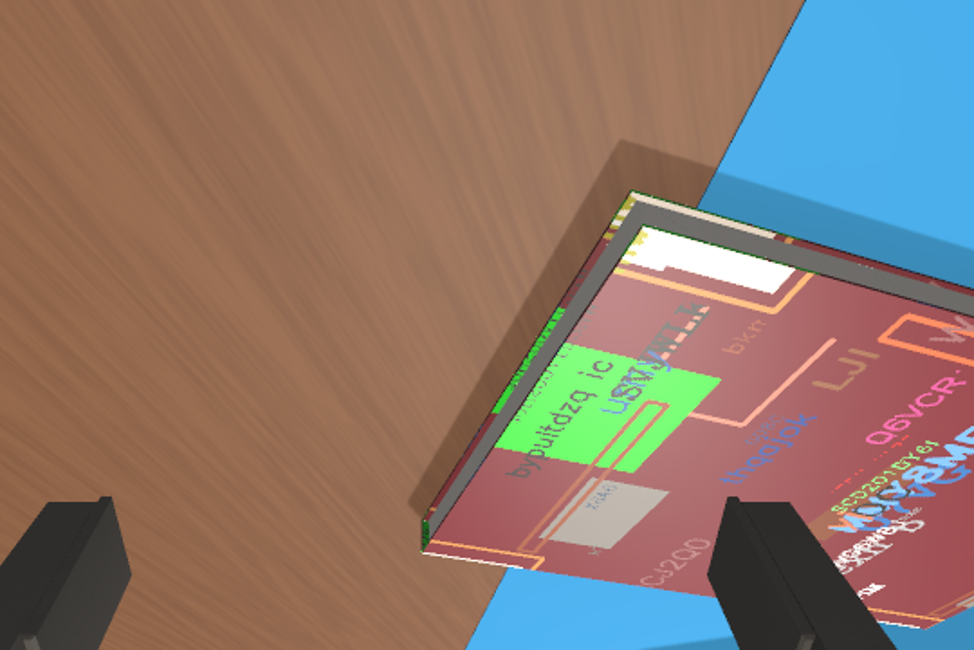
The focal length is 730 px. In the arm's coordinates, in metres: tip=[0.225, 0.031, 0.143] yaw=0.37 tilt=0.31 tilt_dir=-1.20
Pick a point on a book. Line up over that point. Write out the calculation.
Book: at (747, 408)
Going straight down, the gripper lands at: (420, 236)
Gap right in the picture ≈ 0.083 m
Gap up in the picture ≈ -0.045 m
Picture right, in the arm's axes = (cos(yaw), sin(yaw)) = (cos(0.37), sin(0.37)) = (0.932, 0.362)
Picture up, in the arm's axes = (-sin(yaw), cos(yaw)) = (-0.362, 0.932)
Move = gap right × picture right + gap up × picture up = 0.083 × (0.932, 0.362) + (-0.045) × (-0.362, 0.932) = (0.094, -0.012) m
New position = tip + move = (0.225, 0.031) + (0.094, -0.012) = (0.319, 0.019) m
Length of the move = √(0.094² + (-0.012)²) = 0.095 m
Lined up before moving (within 0.02 m)? 0.095 ≥ 0.02, so no
